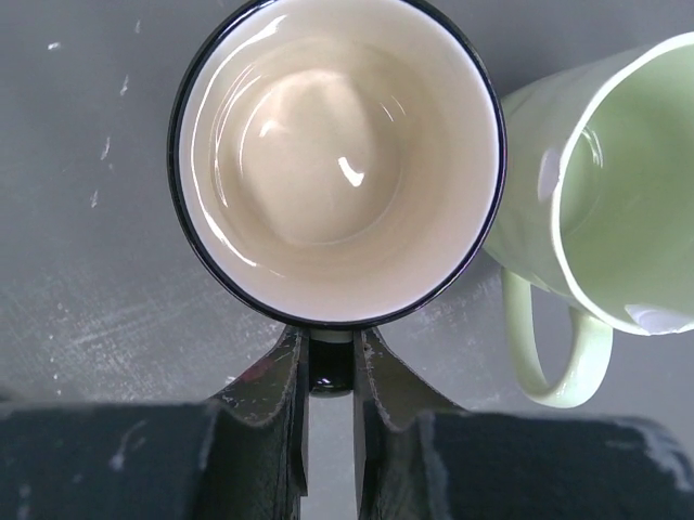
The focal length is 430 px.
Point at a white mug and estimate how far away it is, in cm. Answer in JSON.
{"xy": [338, 146], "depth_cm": 13.7}
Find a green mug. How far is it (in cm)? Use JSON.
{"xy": [593, 226], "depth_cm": 20.7}
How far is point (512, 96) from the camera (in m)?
0.17
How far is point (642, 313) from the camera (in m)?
0.14
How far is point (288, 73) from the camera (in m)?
0.12
